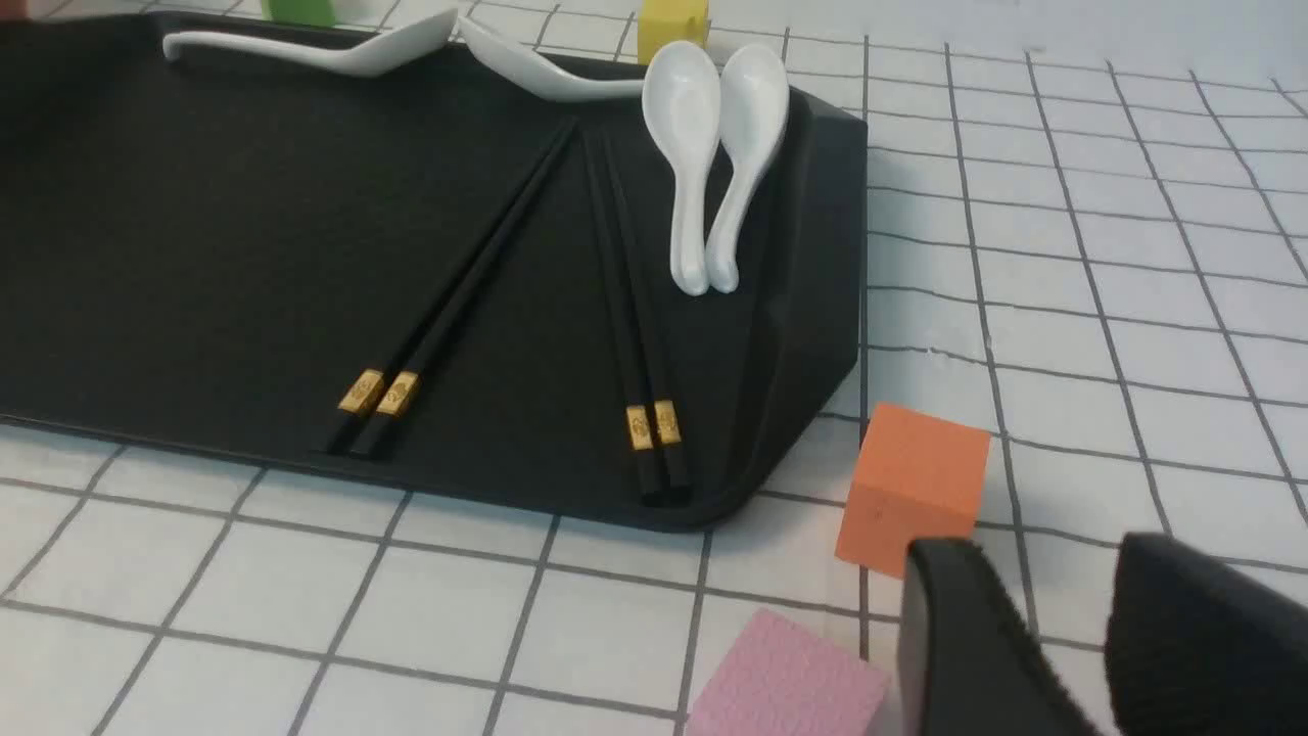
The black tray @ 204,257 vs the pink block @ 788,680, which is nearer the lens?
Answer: pink block
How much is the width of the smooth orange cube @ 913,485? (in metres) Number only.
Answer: 0.035
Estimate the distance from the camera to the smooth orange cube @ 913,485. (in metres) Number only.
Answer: 0.264
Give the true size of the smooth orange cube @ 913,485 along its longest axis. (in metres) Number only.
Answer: 0.049
